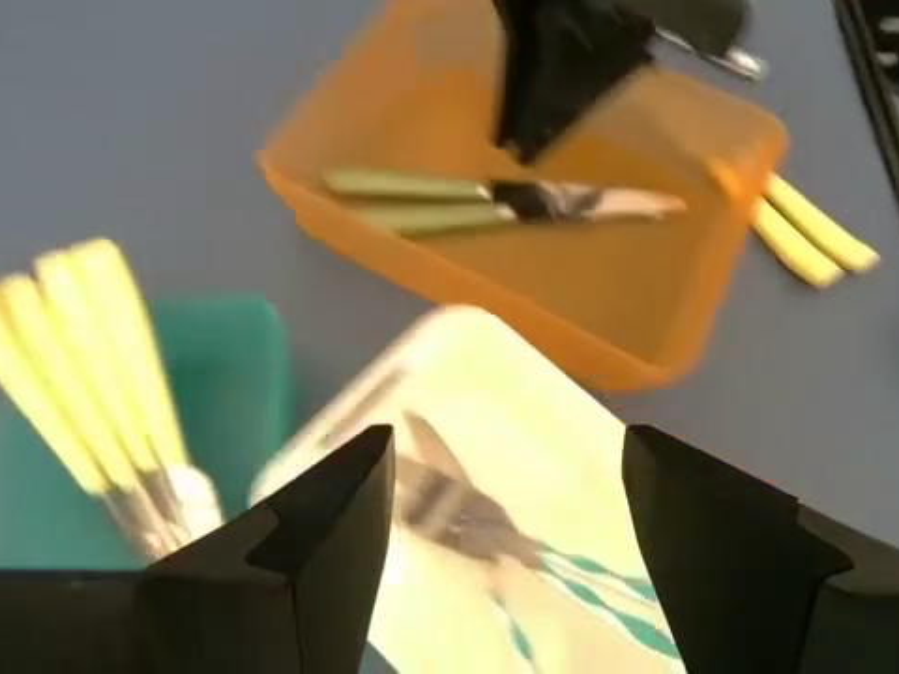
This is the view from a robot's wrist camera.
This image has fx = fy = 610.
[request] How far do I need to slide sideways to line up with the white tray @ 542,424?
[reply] 3.3 cm right
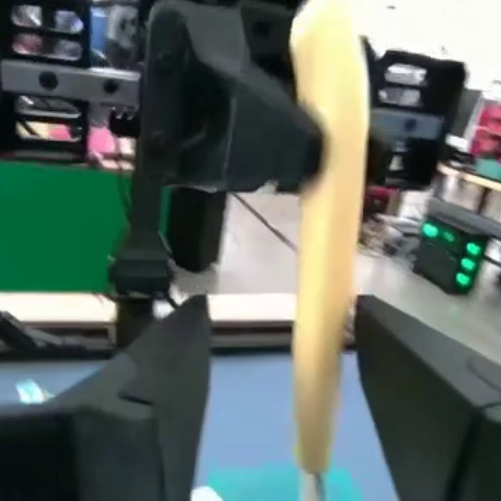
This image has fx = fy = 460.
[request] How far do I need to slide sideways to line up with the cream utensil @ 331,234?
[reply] 1.1 cm right
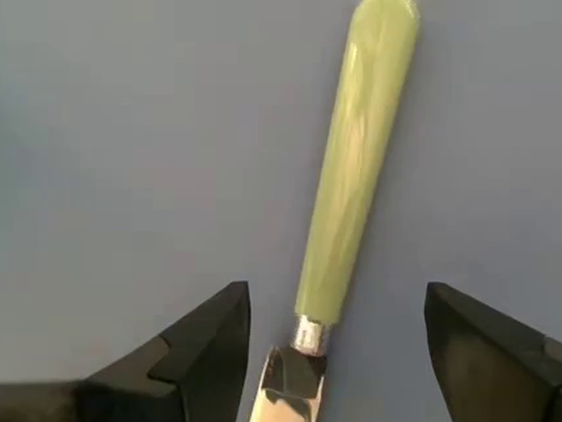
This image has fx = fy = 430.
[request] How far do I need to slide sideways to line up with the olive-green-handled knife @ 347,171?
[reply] 0.4 cm right
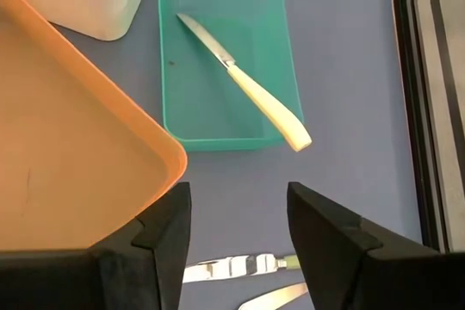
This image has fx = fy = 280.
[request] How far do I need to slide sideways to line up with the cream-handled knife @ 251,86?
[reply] 2.7 cm right
